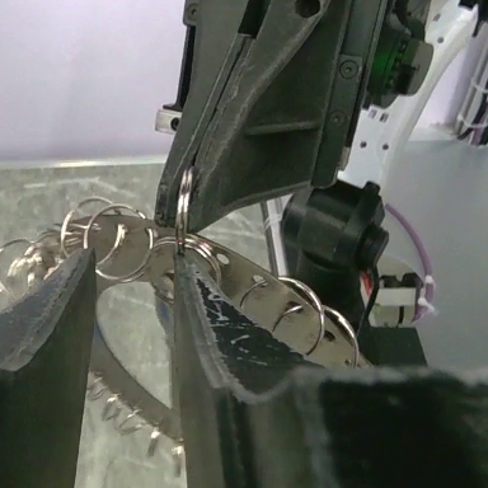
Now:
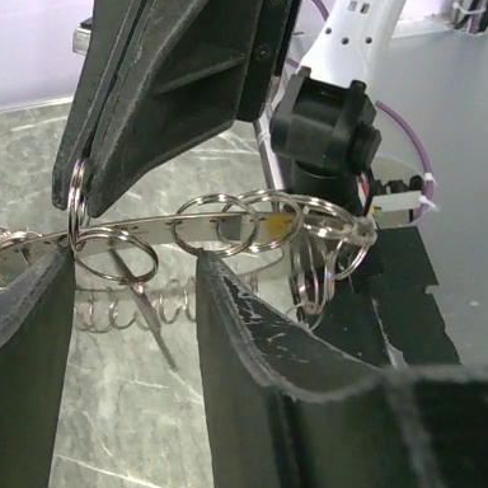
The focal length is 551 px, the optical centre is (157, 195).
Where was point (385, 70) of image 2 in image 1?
[397, 173]
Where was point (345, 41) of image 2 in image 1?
[363, 145]
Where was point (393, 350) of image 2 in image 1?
hidden
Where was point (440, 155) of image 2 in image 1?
[440, 259]
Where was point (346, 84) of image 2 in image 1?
[361, 184]
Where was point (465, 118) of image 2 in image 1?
[465, 226]
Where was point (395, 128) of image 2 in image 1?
[401, 231]
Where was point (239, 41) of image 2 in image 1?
moved
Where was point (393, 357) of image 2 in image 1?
hidden
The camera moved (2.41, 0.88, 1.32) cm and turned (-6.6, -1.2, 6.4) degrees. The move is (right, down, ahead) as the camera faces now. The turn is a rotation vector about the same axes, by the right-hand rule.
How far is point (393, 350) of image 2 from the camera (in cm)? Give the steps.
Same point in image 1: hidden, so can't triangulate
Depth by eye ~ 45.4 cm
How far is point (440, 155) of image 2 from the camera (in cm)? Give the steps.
Same point in image 1: (440, 259)
Lens distortion: small
Corrected for the turn = (440, 259) rotated by (6.6, 1.2, -6.4) degrees = (456, 163)
Parallax in x = 456 - 440 = 16 px
Pixels from centre = 456 - 157 = 299 px
Depth = (focal length * move right - pixels from centre * move ahead) / parallax = (551 * 2.41 - 299 * 1.32) / 16 = (1327.91 - 394.68) / 16 = 933.23 / 16 = 58.3 cm
